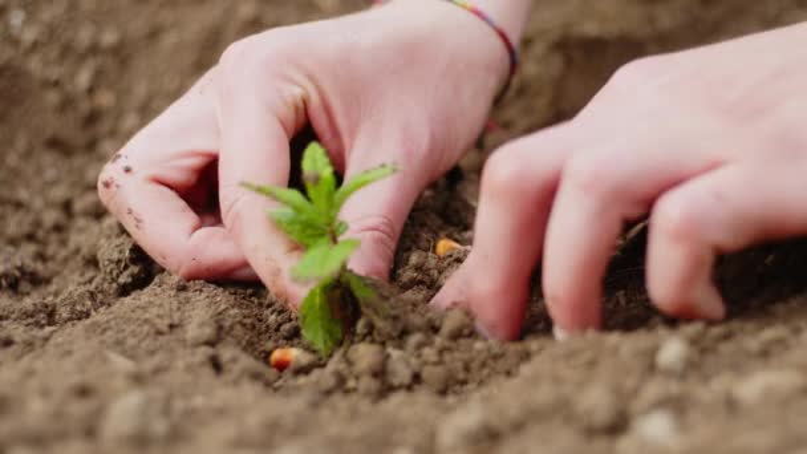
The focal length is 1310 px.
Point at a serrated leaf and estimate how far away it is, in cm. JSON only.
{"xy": [287, 198], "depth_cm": 36.7}
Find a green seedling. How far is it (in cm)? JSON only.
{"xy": [325, 248], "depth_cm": 36.5}
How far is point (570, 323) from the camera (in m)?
0.360
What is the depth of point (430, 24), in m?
0.489
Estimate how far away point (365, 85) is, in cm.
45.7
